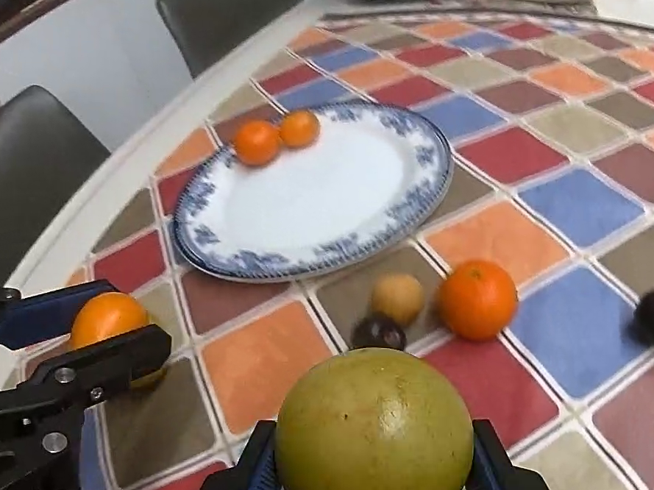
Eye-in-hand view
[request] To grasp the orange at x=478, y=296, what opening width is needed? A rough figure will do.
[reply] 4 cm or so.
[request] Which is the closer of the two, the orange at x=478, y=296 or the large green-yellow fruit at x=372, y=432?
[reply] Going with the large green-yellow fruit.
